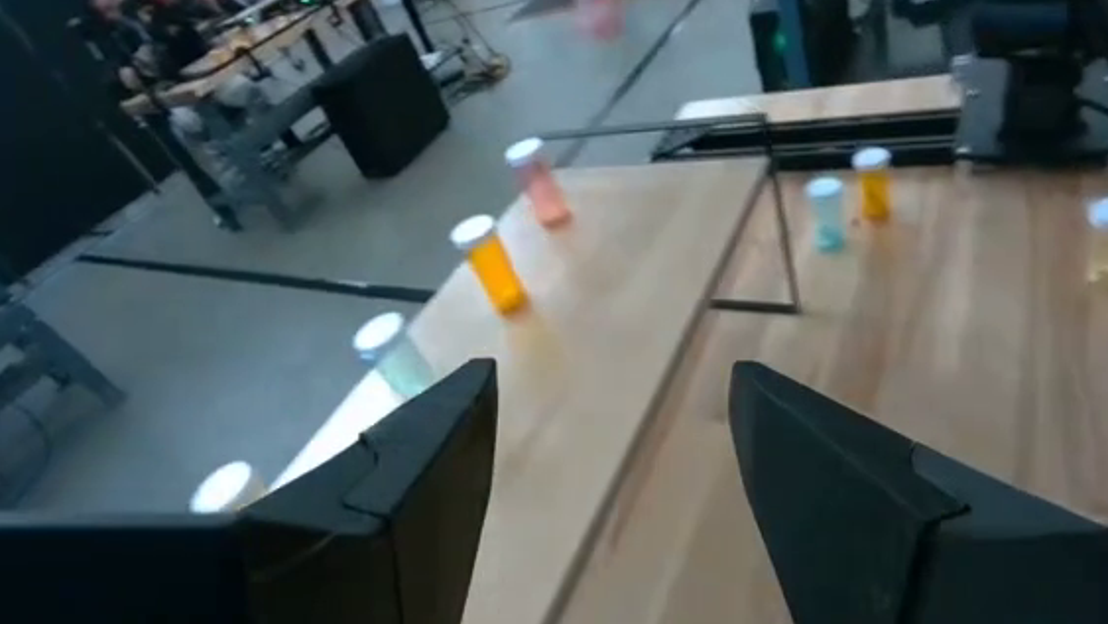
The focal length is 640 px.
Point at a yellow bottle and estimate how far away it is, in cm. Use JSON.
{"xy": [473, 235], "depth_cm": 37.4}
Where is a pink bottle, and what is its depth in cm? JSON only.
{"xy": [526, 158], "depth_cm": 44.2}
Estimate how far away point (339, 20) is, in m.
3.667
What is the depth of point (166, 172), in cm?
429.8
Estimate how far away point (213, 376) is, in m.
2.502
